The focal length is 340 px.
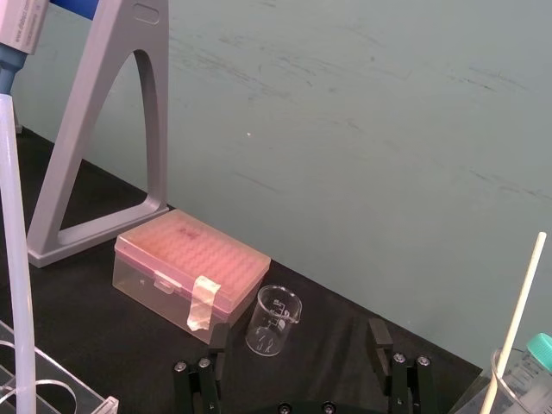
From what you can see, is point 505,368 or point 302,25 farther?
point 302,25

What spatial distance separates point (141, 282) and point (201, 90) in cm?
51.2

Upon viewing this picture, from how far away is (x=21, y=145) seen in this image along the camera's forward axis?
0.462m

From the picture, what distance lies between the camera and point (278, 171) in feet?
2.250

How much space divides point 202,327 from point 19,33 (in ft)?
0.901

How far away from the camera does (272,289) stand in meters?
0.296

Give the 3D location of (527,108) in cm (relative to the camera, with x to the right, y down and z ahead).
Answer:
(37.7, -15.9, 51.1)

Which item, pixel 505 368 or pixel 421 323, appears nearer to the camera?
pixel 505 368

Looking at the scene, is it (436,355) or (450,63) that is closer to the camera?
(436,355)

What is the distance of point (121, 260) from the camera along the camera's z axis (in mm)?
288

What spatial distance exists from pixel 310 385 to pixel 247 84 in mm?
549

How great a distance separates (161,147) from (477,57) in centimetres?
48.4

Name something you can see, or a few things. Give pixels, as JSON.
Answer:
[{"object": "small glass beaker", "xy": [274, 322]}]

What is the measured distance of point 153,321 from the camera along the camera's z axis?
284 millimetres

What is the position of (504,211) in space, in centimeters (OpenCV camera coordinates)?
(37.6, -0.1, 56.1)

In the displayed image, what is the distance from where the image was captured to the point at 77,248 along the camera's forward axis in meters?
0.320

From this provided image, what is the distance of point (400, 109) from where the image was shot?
1.880ft

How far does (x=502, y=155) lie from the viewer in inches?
21.26
